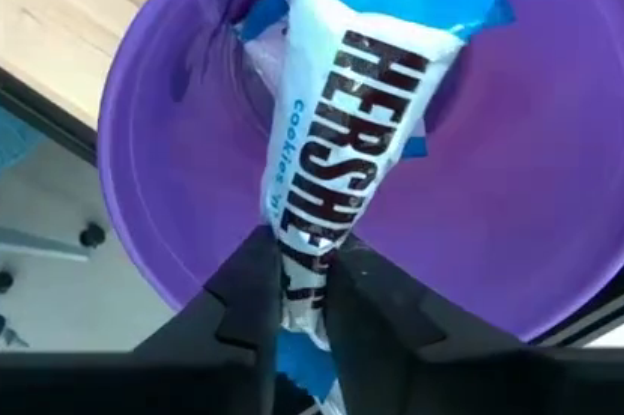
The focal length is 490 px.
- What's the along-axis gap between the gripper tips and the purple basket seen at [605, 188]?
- about 2.2 cm
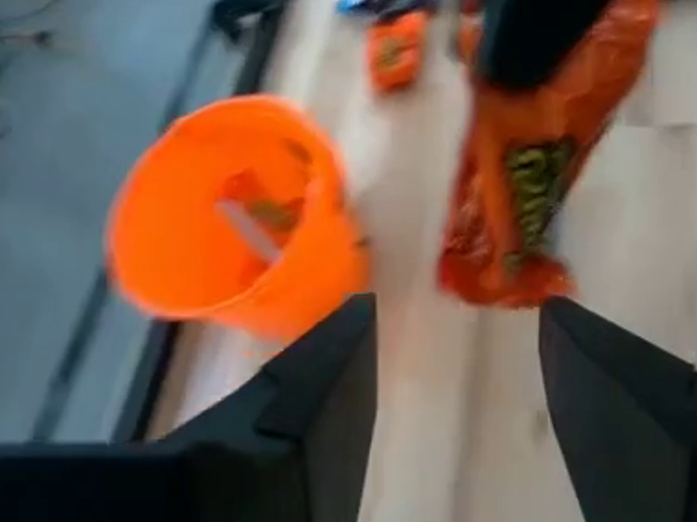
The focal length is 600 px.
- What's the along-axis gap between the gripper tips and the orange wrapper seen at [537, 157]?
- about 0.6 cm
